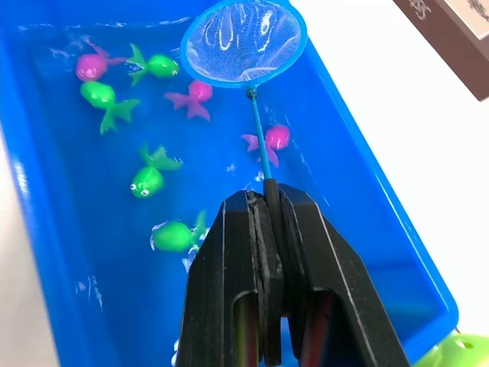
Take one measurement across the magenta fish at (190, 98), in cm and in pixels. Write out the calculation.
Real size: about 3.3 cm
Edge pixels: (163, 95), (206, 101)
Size in pixels = sqrt((206 - 163)^2 + (101 - 95)^2) = 43 px
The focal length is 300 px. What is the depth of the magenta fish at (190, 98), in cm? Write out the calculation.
Distance = focal length * real size / size in pixels = 300 * 3.3 / 43 = 23.0 cm
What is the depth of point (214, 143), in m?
0.23
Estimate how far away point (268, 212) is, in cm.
7.8
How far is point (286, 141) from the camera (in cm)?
24.3
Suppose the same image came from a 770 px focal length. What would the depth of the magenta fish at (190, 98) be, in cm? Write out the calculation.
Distance = focal length * real size / size in pixels = 770 * 3.3 / 43 = 59.1 cm
